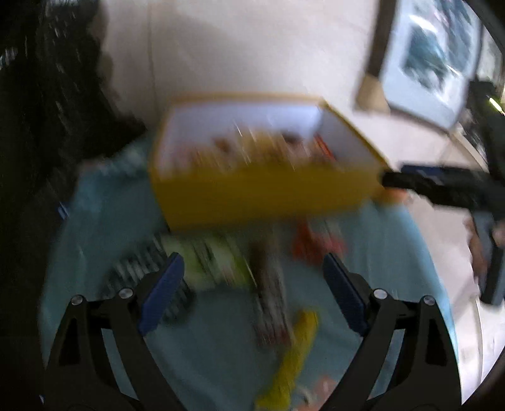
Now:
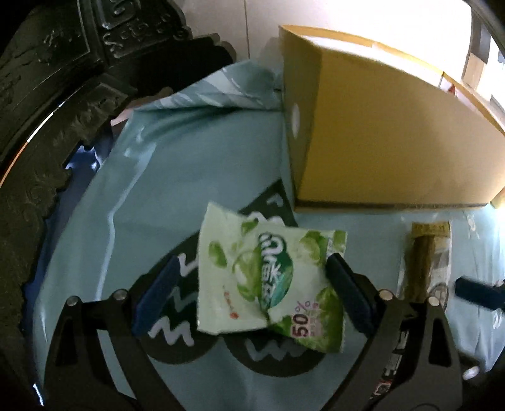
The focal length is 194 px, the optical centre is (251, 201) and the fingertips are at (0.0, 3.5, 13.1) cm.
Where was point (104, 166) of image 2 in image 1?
[70, 216]
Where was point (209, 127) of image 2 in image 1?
[131, 186]
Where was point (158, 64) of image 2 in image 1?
[95, 139]
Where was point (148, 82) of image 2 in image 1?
[90, 152]
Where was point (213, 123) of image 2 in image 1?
[133, 183]
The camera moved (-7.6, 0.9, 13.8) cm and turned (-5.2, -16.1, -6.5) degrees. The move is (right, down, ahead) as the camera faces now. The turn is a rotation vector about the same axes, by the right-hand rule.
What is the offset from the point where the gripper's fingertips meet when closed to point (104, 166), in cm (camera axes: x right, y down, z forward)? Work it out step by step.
Match in image 1: (70, 216)
Lens distortion: too large to triangulate
Depth by eye ~ 18.6 cm
Right of the camera ~ -18.2 cm
Down from the camera ~ -4.3 cm
From the fingertips = (right, down, depth) - fingertips = (-18.2, -4.3, 18.6) - (0.0, 3.5, 13.1) = (-18.2, -7.8, 5.5) cm
If I closed now, would that point be between the fingertips? no
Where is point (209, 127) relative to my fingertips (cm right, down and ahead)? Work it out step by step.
Match in image 1: (131, 186)
Lens distortion: noticeable, but triangulation still works here
With the camera's turn undone = (131, 186) rotated by (5.2, 16.1, 6.5) degrees = (199, 162)
Parallax in y = 162 - 127 = 35 px
Pixels from centre = 162 - 201 = -39 px
Depth = (focal length * move down - pixels from centre * move ahead) / parallax = (194 * 0.9 - (-39) * 13.8) / 35 = (174.6 - (-538.2)) / 35 = 712.8 / 35 = 20.4 cm
Right of the camera ~ -4.7 cm
Down from the camera ~ -8.4 cm
From the fingertips = (right, down, depth) - fingertips = (-4.7, -8.4, 20.4) - (0.0, 3.5, 13.1) = (-4.7, -11.9, 7.3) cm
If I closed now, would that point be between the fingertips? no
